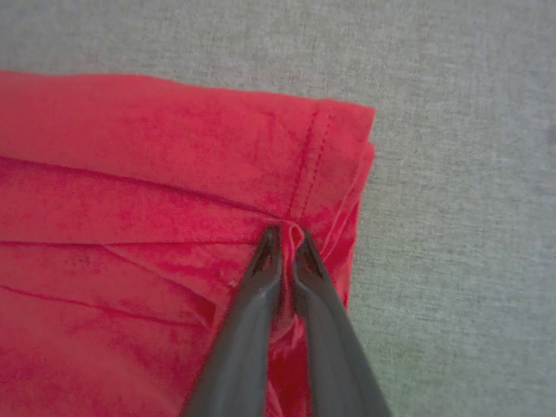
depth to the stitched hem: 93 millimeters
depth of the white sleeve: not found
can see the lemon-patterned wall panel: no
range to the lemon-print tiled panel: no lemon-print tiled panel visible
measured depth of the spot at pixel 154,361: 97 millimeters
